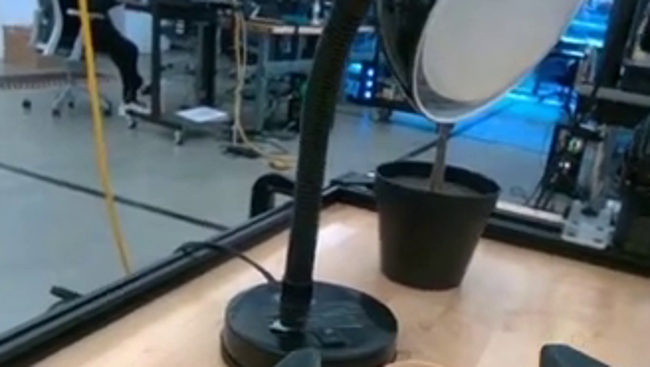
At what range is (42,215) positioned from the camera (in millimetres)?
3024

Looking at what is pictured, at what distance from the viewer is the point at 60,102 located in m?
5.095

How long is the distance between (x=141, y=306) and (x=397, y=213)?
0.230 metres

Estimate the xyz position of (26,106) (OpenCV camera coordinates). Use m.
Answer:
(-2.275, -0.574, 5.156)

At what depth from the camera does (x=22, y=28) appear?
5.648m

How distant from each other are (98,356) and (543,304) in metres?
0.391

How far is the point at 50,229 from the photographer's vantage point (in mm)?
2872

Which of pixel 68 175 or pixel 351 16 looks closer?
pixel 351 16

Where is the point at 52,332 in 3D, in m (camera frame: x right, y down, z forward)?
(-0.180, 0.099, 0.429)

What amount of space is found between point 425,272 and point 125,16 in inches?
188.00

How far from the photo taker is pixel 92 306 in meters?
0.465

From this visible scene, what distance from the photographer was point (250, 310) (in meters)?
0.455

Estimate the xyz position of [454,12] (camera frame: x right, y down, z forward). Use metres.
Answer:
(0.059, -0.076, 0.297)

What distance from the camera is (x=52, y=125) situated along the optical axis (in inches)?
184.85

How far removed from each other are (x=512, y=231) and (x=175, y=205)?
2.749 meters

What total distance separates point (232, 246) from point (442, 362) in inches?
9.19

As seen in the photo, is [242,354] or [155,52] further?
[155,52]

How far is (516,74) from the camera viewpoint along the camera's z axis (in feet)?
1.124

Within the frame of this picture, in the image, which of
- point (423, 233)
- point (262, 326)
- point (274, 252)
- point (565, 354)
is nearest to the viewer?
point (565, 354)

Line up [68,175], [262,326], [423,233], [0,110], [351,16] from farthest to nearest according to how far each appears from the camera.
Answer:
[0,110]
[68,175]
[423,233]
[262,326]
[351,16]

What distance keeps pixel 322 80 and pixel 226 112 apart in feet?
15.160

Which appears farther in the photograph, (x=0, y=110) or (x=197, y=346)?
(x=0, y=110)

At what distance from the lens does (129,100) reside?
485.4 cm
